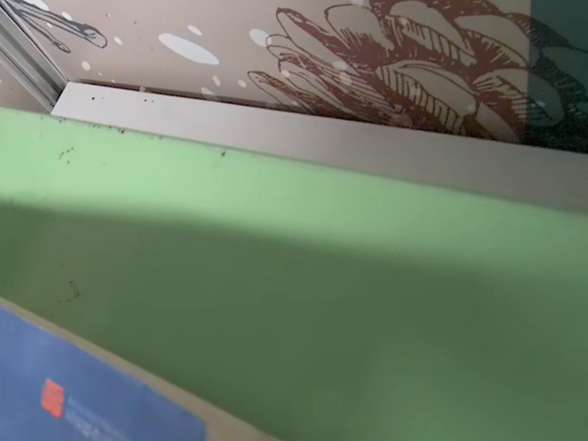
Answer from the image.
- What's the range from the camera to the spot at pixel [179, 68] (centimetres)? Number only.
= 57.1
- depth of the green shelf seen at [420, 352]
I need it in centimetres. Number only.
= 11.0
- Could you estimate how far the spot at pixel [583, 76] is from the camera (centimetres)? Number only.
= 40.6
- Where along the depth axis is the spot at pixel [553, 221], counting from the camera (centimetres)? Number only.
= 11.4
- Of the spot at pixel [66, 351] and the spot at pixel [342, 184], which has the smaller depth?
= spot at pixel [66, 351]
- Say the depth of the spot at pixel [99, 392]. I need it in centimetres. Number only.
= 9.1
- Give me the range from the camera to the spot at pixel [545, 273]. I need it in centimetres. Number only.
= 11.0
- Kindly provide the distance between the green shelf seen at [420, 352] and the spot at pixel [545, 273]. I need it in centimetres. Number only.
= 2.3
